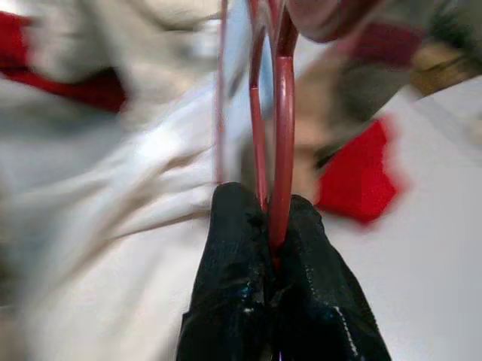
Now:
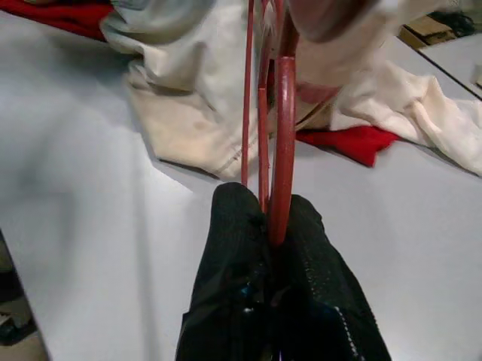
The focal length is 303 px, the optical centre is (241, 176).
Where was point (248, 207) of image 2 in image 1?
on the gripper
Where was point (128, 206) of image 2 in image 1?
[140, 286]
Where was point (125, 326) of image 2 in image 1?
out of view
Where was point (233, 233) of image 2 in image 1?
on the gripper
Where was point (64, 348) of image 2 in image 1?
out of view
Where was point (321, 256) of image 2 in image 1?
on the gripper
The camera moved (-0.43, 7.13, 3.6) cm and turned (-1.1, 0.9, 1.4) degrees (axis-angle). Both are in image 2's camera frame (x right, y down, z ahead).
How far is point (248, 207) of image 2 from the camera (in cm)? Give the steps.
In image 1: it moves with the camera, so can't triangulate
Depth by eye ~ 7.4 cm
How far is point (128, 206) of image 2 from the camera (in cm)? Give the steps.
In image 1: (140, 286)
Lens distortion: small
Corrected for the turn = (140, 286) rotated by (1.1, -0.9, -1.4) degrees = (138, 283)
Shift in y = 283 - 206 = 77 px
Pixels from centre = 283 - 176 = 107 px
Depth = (focal length * move down - pixels from centre * move ahead) / shift = (303 * 7.13 - 107 * 3.6) / 77 = (2160.39 - 385.2) / 77 = 1775.19 / 77 = 23.1 cm
